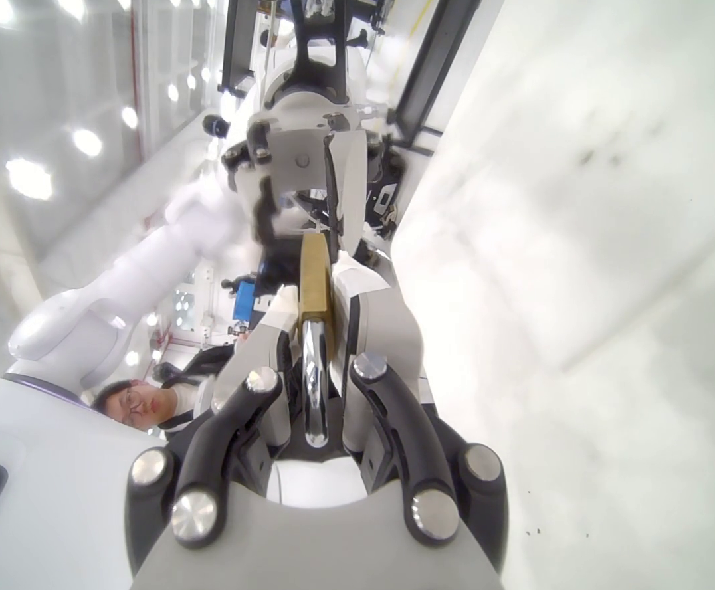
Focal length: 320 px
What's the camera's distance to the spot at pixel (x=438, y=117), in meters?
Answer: Approximately 1.210 m.
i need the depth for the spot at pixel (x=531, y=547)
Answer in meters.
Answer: Approximately 0.211 m.
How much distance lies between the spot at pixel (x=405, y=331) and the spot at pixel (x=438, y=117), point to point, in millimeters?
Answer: Approximately 1334 mm.
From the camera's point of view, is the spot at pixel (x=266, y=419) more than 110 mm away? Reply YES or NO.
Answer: NO.
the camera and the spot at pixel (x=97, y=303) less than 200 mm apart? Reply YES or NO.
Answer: NO.
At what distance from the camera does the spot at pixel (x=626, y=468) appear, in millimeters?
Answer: Approximately 174 mm.
